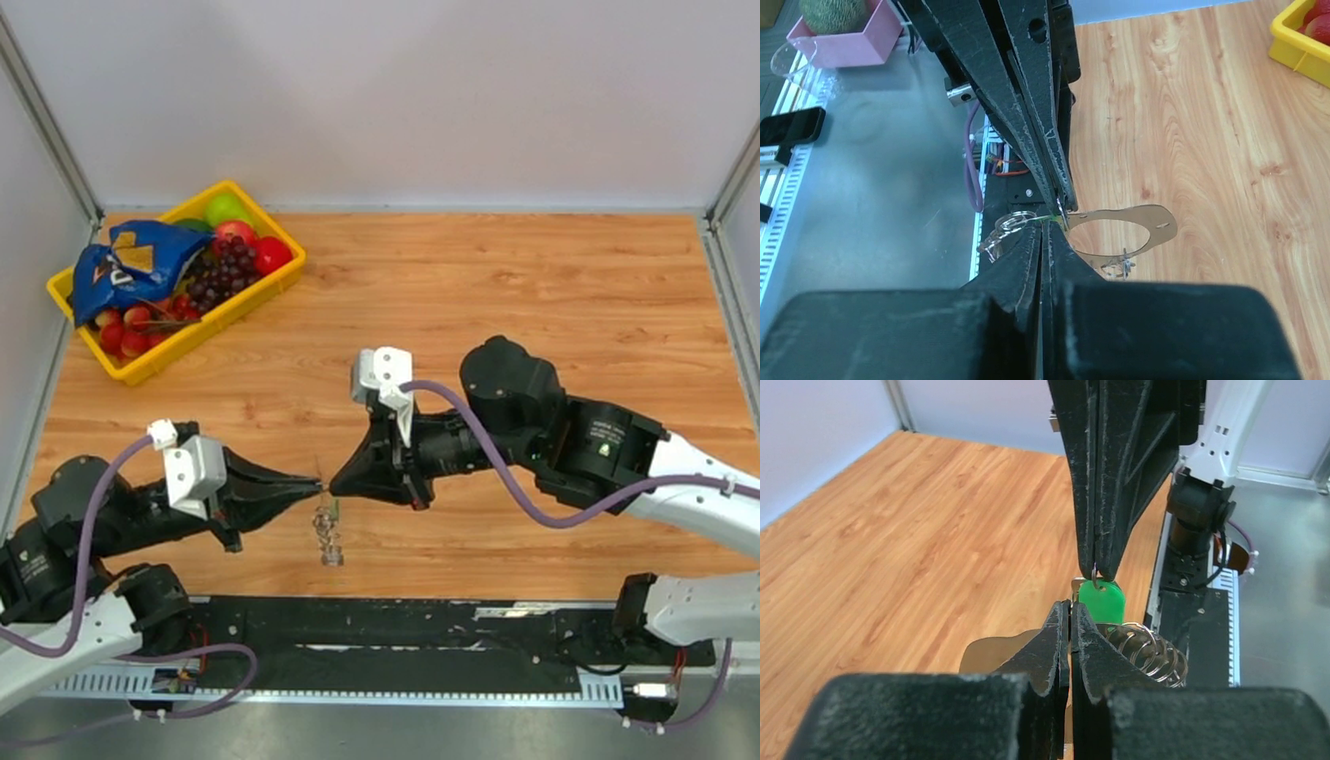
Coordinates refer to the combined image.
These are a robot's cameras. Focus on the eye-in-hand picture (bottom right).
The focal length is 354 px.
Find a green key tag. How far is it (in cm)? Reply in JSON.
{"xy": [1102, 600], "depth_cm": 14.8}
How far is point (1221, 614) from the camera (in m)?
0.509
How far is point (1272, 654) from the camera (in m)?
0.468
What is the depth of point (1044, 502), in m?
0.696
